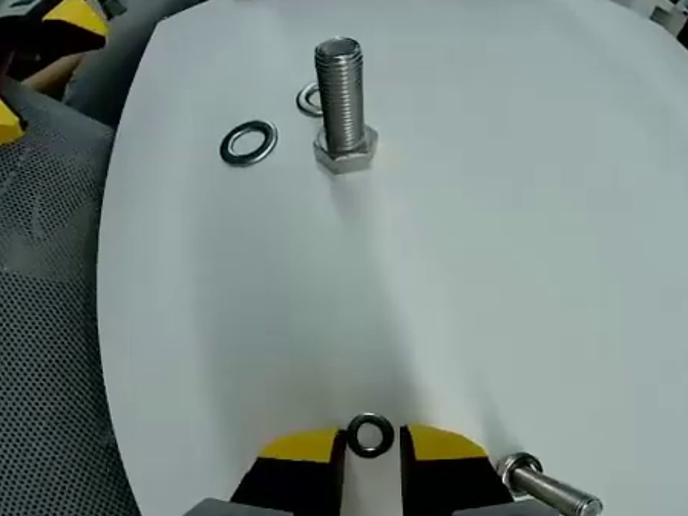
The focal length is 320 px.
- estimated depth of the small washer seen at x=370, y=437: 11.5 cm
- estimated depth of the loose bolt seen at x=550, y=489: 6.8 cm
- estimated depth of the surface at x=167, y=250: 15.7 cm
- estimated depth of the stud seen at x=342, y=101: 13.0 cm
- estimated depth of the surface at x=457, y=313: 13.2 cm
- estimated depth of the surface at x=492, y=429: 11.1 cm
